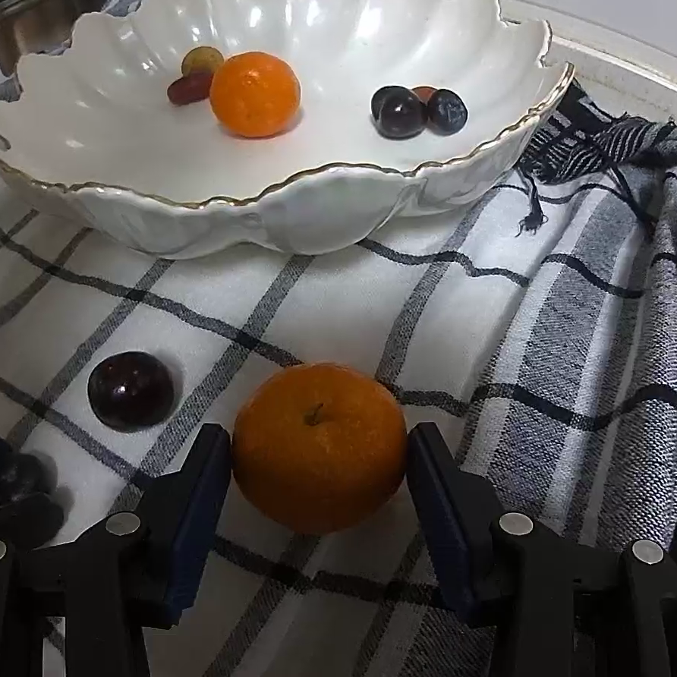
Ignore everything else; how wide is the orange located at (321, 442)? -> ~4.3 cm
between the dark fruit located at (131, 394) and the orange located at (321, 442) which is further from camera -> the dark fruit
